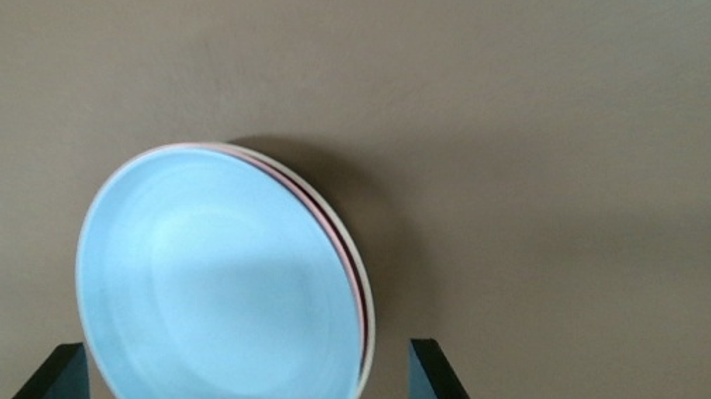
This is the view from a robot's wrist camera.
Q: Quick sanity check: is the blue plate at x=218, y=305 closer than 400 millimetres to the end effector tips? Answer in JSON.
A: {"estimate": true}
